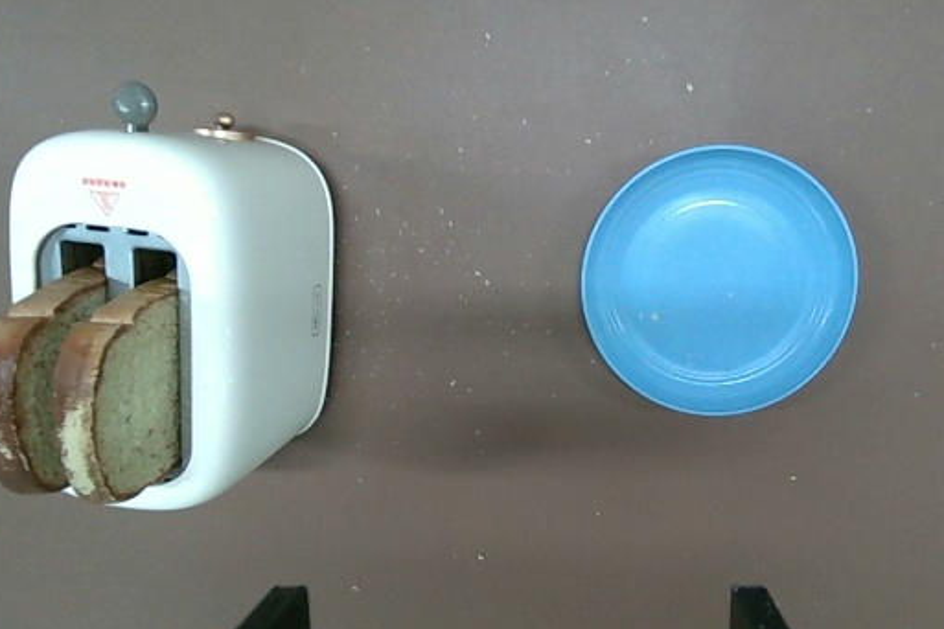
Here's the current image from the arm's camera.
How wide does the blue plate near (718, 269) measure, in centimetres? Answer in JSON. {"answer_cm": 19.9}
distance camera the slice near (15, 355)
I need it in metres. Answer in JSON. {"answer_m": 0.337}
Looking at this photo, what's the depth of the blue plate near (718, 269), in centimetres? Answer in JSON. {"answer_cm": 53.1}
